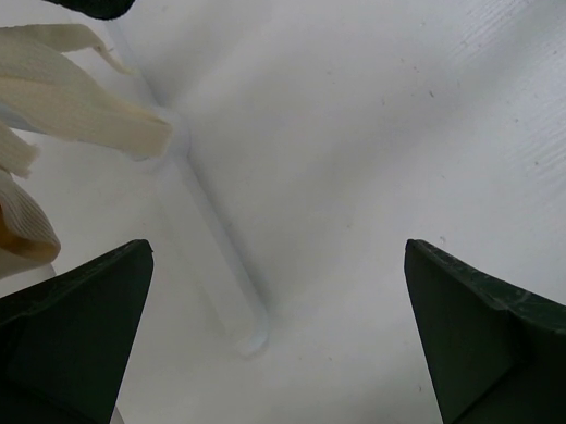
By what amount is pixel <328, 244> deeper than pixel <501, 261> (inches)? Format: JSON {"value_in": 1.8}
Say the depth of pixel <275, 120>. (Unit: inches) Format: JSON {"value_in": 12.4}
Is pixel <319, 40> less than 9in away from where the picture was taken? Format: JSON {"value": false}
